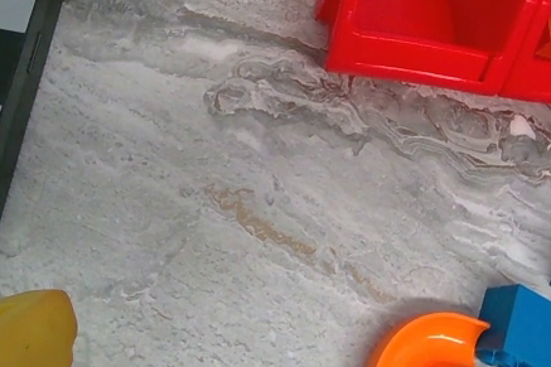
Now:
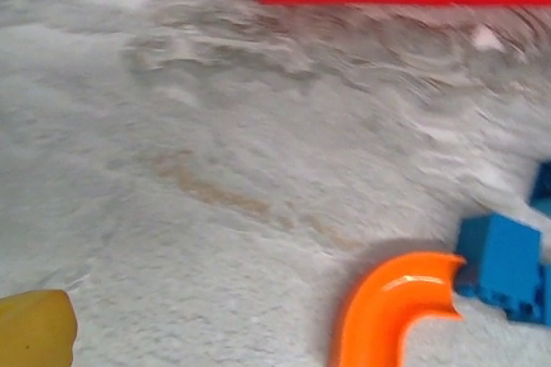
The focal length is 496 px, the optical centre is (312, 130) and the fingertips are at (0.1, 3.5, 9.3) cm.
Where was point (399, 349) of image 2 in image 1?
out of view
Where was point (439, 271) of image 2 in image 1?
[463, 334]
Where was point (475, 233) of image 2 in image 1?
[500, 301]
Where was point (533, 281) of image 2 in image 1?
out of view
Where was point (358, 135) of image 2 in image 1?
[400, 198]
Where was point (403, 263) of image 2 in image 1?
[431, 321]
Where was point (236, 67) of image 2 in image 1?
[299, 122]
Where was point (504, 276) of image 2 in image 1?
[526, 346]
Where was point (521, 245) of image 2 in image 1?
[543, 318]
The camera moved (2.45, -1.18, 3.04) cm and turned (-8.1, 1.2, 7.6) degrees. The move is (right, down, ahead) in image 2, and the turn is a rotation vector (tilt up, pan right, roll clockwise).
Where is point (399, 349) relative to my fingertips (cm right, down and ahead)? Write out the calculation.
Match in image 1: out of view, so can't triangulate
Depth ~ 24.2 cm
Right of the camera = (x - centre x) * depth / focal length = (399 - 312) * 24.2 / 496 = 4.2 cm
Down from the camera = (y - centre y) * depth / focal length = (349 - 130) * 24.2 / 496 = 10.7 cm
Offset = (right, down, depth) - fingertips = (4.2, 10.7, 24.2) - (0.1, 3.5, 9.3) = (4.1, 7.2, 14.9) cm
Would closing now pinch that exact spot? no
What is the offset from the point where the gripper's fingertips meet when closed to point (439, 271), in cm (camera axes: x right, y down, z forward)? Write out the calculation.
Match in image 1: (463, 334)
Lens distortion: small
With the camera's turn undone = (463, 334) rotated by (8.1, -1.2, -7.6) degrees = (465, 236)
Parallax in y = 236 - 271 = -35 px
Pixels from centre = 236 - 130 = 106 px
Depth = (focal length * move down - pixels from centre * move ahead) / parallax = (496 * (-1.18) - 106 * 3.04) / (-35) = (-585.28 - 322.24) / (-35) = -907.52 / (-35) = 25.9 cm
Right of the camera = (x - centre x) * depth / focal length = (439 - 312) * 25.9 / 496 = 6.6 cm
Down from the camera = (y - centre y) * depth / focal length = (271 - 130) * 25.9 / 496 = 7.4 cm
Offset = (right, down, depth) - fingertips = (6.6, 7.4, 25.9) - (0.1, 3.5, 9.3) = (6.5, 3.9, 16.6) cm
Would closing now pinch that exact spot? no
